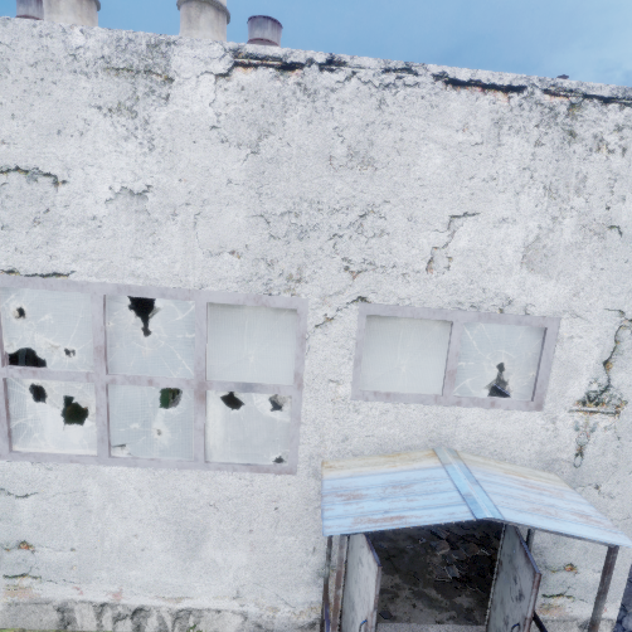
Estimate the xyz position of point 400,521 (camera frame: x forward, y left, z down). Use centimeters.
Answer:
(394, -88, 211)

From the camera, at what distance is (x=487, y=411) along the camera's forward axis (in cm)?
538

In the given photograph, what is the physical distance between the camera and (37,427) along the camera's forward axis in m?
11.8

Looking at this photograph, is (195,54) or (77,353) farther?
(77,353)

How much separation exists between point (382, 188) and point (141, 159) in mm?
2869

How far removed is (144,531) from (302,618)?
2.73 m

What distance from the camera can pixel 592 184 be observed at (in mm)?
4993

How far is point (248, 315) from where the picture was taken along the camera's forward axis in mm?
23598

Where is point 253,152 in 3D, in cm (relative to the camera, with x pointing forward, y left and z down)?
(498, 72, -191)

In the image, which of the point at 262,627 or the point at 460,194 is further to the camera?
the point at 262,627

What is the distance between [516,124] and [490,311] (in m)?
2.26

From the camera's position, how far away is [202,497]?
557 centimetres

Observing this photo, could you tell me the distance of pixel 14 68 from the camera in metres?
4.90

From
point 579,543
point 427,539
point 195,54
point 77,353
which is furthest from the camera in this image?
point 77,353

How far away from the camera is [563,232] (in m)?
5.07

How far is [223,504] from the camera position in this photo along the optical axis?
18.3ft

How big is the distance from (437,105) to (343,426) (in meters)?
4.17

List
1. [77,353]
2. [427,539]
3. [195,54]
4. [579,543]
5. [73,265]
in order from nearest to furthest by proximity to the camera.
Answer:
1. [195,54]
2. [73,265]
3. [579,543]
4. [427,539]
5. [77,353]

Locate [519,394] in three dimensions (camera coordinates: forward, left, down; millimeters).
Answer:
(9299, -4886, 1899)

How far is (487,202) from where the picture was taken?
5028mm

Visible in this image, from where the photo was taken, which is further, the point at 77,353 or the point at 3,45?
the point at 77,353

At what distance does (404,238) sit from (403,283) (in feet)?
1.85

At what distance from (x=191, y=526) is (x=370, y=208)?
5.01m
